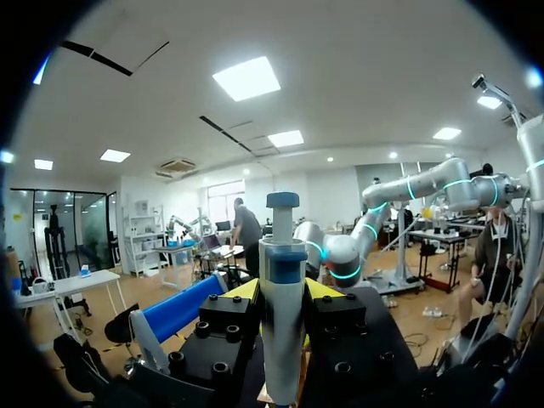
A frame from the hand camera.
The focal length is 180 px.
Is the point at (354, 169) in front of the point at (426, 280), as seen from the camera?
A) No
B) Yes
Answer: A
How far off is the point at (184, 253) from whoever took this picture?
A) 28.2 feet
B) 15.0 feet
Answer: B
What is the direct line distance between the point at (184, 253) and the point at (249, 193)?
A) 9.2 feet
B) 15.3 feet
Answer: A
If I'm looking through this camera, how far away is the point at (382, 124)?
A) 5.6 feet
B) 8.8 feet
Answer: B
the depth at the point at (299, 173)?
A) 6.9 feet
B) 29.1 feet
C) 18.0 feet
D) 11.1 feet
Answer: C
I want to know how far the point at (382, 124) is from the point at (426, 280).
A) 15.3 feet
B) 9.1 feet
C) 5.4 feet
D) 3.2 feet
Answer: B
